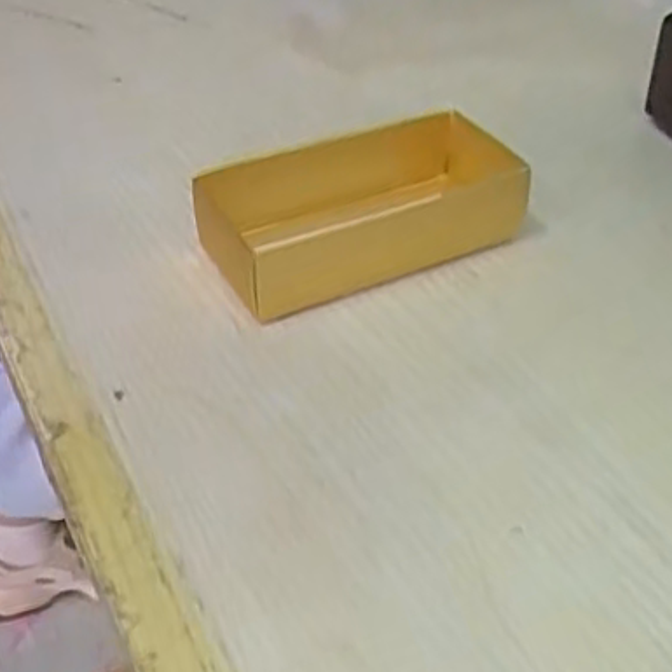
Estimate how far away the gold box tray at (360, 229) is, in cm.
37.1
